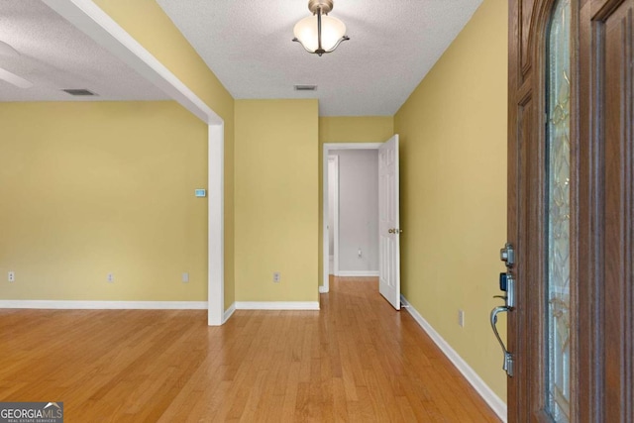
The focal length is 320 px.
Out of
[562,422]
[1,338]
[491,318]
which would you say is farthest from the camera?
[1,338]

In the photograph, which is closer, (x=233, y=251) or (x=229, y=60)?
(x=229, y=60)

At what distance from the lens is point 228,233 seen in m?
3.66

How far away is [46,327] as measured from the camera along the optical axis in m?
3.32

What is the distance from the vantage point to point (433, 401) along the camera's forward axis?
202 centimetres

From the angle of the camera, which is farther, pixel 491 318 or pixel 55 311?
pixel 55 311

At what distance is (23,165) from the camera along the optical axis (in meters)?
3.96

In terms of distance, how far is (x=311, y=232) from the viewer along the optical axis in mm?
3889

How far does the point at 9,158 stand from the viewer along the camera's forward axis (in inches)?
156

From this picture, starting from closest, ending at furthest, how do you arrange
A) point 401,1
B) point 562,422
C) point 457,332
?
1. point 562,422
2. point 401,1
3. point 457,332

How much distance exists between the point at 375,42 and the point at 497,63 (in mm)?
1033

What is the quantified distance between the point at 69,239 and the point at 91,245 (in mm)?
285

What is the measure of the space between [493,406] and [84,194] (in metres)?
4.69

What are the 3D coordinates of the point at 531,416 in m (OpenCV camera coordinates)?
(0.51, 0.49, 0.75)

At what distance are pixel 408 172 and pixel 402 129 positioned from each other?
2.12 feet

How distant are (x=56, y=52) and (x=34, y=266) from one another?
274 cm

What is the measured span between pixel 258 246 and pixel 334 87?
2.06 metres

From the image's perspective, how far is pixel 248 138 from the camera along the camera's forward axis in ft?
12.8

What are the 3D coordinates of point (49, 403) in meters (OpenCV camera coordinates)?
(-1.71, 1.23, 2.02)

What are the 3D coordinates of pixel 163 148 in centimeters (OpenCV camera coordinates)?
(-191, -79, 395)

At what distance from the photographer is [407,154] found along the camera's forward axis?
3887 mm

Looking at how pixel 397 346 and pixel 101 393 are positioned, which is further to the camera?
pixel 397 346

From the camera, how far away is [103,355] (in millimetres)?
2689
